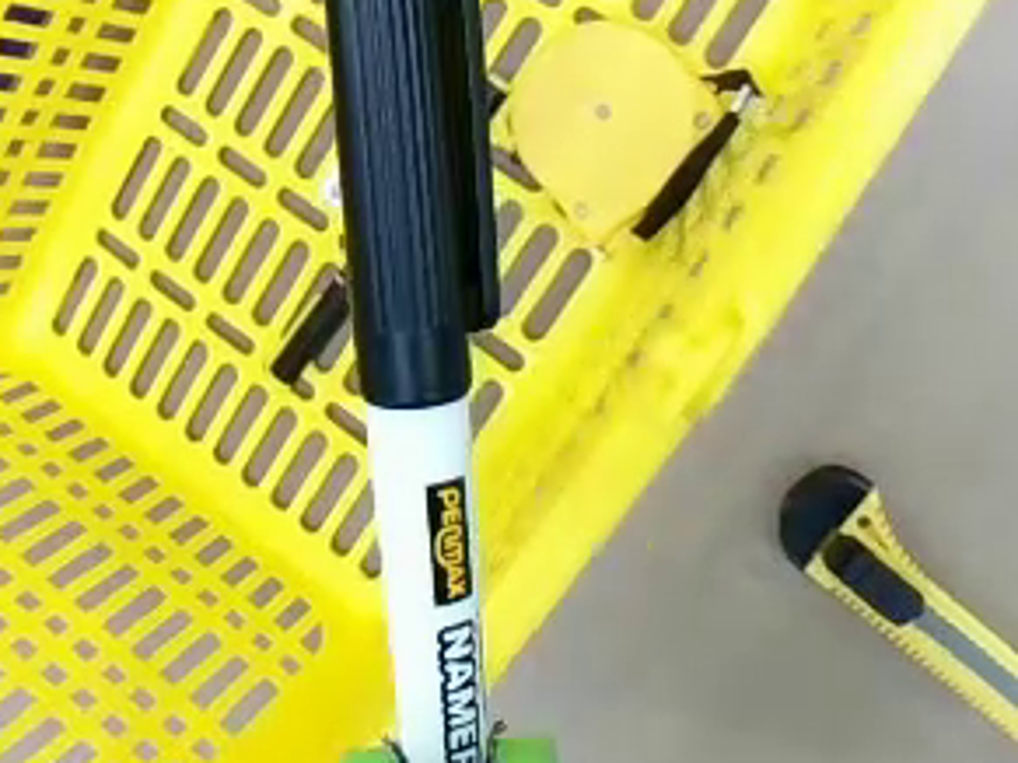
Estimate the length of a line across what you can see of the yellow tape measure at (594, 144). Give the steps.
Actual size ≈ 5.8 cm
Edges: (550, 195), (675, 54)
Size in pixels = √((675 - 550)² + (195 - 54)²) = 188 px
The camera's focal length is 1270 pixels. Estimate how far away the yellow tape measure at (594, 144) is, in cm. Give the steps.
Depth = focal length · actual size / size in pixels = 1270 · 5.8 / 188 = 39.2 cm
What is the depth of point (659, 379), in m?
0.221
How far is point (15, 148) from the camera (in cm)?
41.9
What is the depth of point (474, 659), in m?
0.132
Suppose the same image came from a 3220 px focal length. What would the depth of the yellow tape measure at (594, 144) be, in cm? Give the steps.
Depth = focal length · actual size / size in pixels = 3220 · 5.8 / 188 = 99.3 cm
